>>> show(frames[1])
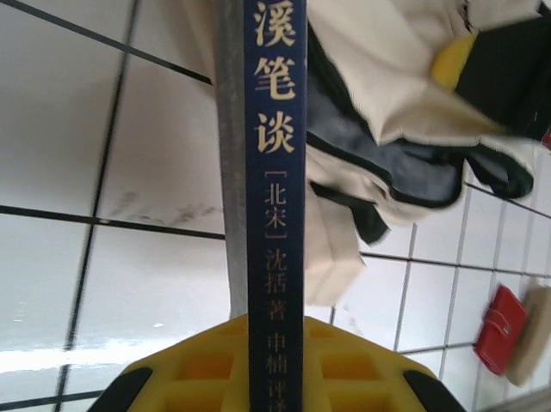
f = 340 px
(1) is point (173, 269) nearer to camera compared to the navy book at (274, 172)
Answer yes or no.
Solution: no
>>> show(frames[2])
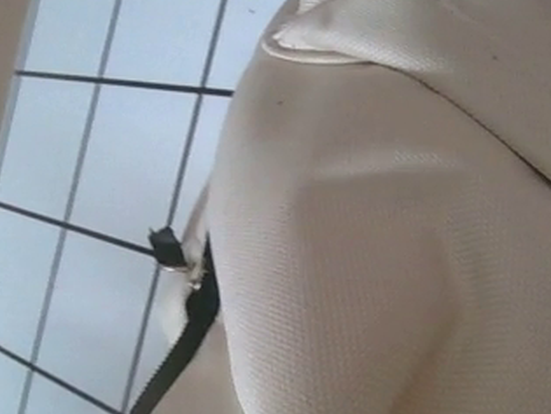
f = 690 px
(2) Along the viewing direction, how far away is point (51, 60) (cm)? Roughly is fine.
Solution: roughly 52 centimetres
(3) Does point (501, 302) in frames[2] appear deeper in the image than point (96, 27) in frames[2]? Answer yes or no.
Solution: no
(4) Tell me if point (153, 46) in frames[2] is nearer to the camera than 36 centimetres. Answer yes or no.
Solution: no
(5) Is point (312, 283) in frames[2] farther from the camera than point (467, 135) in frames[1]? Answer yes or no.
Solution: no
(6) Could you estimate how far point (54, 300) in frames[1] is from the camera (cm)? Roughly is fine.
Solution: roughly 18 centimetres
